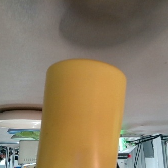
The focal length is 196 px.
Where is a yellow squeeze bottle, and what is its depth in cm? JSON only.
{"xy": [80, 138], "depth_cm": 11.1}
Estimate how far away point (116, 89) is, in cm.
12.5
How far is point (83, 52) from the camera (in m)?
0.19
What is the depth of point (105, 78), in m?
0.12
